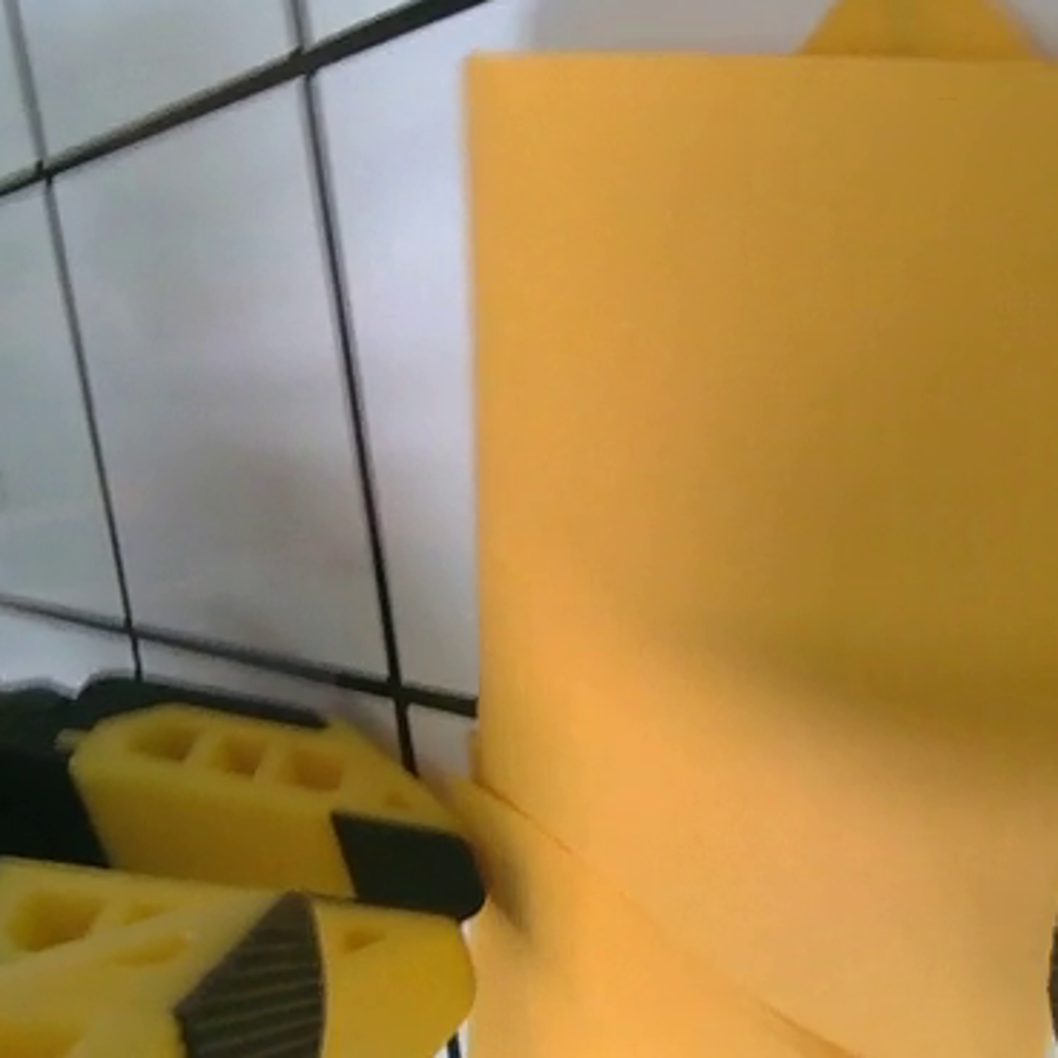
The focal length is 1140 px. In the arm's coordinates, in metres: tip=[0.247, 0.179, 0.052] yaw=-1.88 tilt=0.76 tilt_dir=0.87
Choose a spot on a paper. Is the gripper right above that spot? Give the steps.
Paper: pixel (850, 339)
Going straight down, the gripper lands at: (922, 787)
Gap right in the image ≈ -0.008 m
Gap up in the image ≈ 0.048 m
Image right, in the arm's axes = (cos(yaw), sin(yaw)) = (cos(-1.88), sin(-1.88)) = (-0.304, -0.953)
Image up, in the arm's axes = (-sin(yaw), cos(yaw)) = (0.953, -0.304)
Move = gap right · image right + gap up · image up = -0.008 · (-0.304, -0.953) + 0.048 · (0.953, -0.304) = (0.048, -0.007) m
Goal = tip + move = (0.247, 0.179) + (0.048, -0.007) = (0.295, 0.172) m
Length of the move = √(0.048² + (-0.007)²) = 0.049 m
Lined up (within 0.02 m)? 0.049 ≥ 0.02, so no
